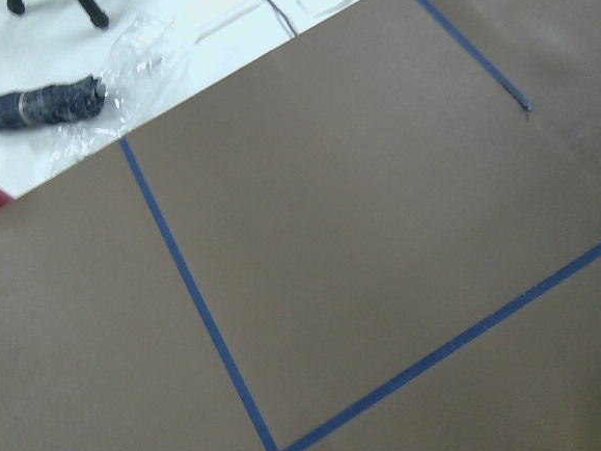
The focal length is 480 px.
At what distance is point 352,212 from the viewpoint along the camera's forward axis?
50.6 centimetres

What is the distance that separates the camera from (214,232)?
52.1 cm

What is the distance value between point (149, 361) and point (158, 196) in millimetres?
183

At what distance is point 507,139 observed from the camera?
51.2cm

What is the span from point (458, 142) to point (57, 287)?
0.461 m

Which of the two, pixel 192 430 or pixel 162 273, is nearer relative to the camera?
pixel 192 430

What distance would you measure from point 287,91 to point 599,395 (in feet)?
1.441

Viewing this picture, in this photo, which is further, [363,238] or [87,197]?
[87,197]

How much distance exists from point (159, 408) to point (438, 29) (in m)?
0.522

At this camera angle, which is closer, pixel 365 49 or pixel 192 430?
pixel 192 430

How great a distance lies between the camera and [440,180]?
0.505 metres

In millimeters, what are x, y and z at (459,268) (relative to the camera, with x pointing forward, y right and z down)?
(465, 152, 41)

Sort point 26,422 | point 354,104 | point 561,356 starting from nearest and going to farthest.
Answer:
point 561,356 < point 26,422 < point 354,104

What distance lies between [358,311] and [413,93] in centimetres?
25.9

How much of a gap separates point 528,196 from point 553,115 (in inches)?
3.98

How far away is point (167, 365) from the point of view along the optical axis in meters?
0.471

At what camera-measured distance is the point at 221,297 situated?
490 millimetres

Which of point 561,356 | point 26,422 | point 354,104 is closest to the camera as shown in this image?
point 561,356

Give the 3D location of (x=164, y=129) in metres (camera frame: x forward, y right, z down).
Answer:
(0.585, -0.165, -0.116)

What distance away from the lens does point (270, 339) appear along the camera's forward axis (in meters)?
0.466

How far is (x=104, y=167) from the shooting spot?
57.7cm

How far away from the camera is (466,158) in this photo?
20.09 inches

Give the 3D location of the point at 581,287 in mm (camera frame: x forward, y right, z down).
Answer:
(442, 256, 56)
